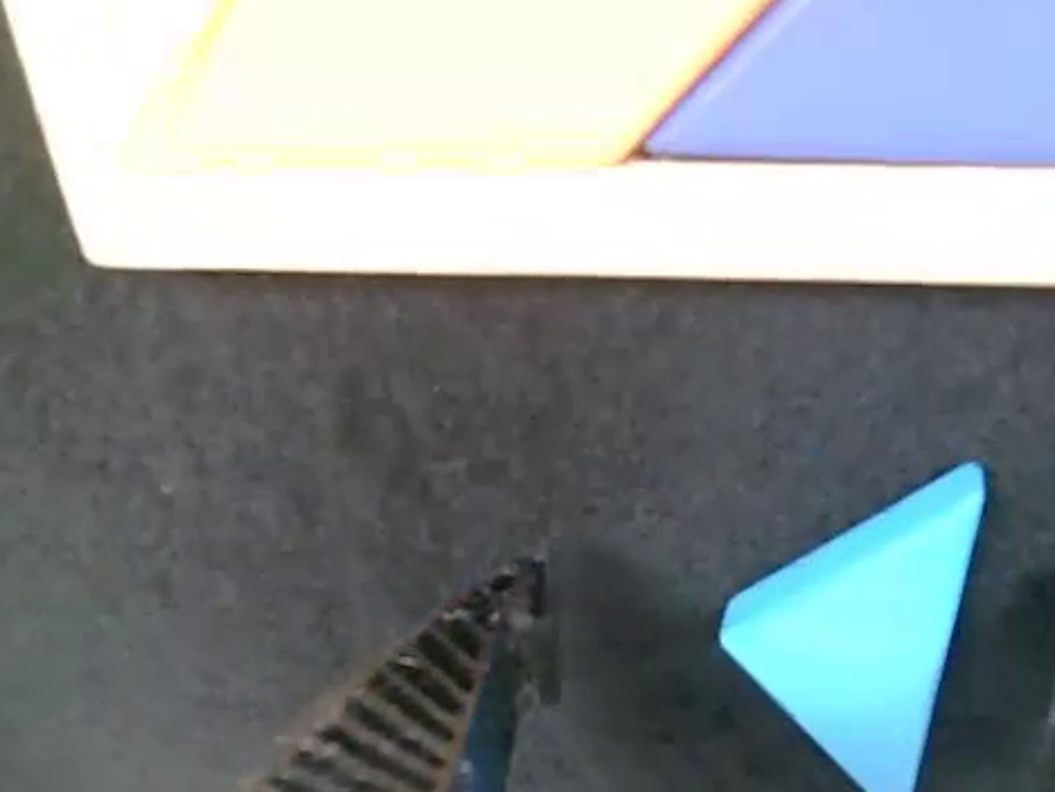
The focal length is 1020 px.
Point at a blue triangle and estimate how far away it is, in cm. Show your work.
Location: (846, 628)
Endpoints: (739, 594), (947, 645)
Size in the image = √((947 − 739)² + (645 − 594)²) = 214 px
Actual size ≈ 2.5 cm
Distance from the camera = focal length × actual size / size in the image = 1020 × 2.5 / 214 = 11.9 cm
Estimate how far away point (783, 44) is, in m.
0.090
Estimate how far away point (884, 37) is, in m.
0.088
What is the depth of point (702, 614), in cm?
13.1
